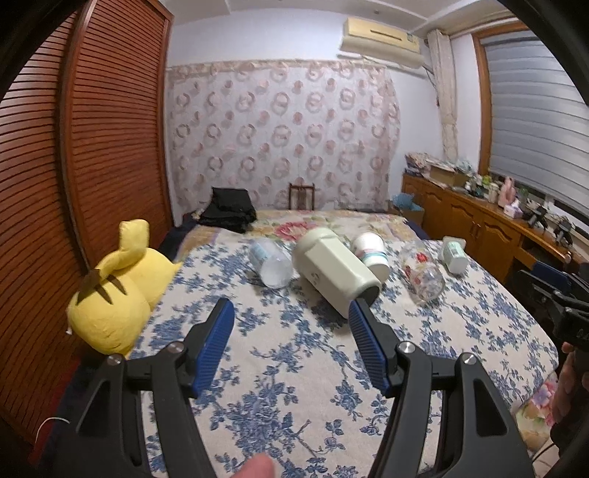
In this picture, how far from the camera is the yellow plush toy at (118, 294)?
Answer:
45.0 centimetres.
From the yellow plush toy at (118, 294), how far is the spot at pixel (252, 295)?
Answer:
41.0 centimetres.
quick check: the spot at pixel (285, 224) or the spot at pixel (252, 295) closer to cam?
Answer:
The spot at pixel (252, 295).
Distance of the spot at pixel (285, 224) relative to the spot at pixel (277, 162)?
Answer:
94.9 centimetres.
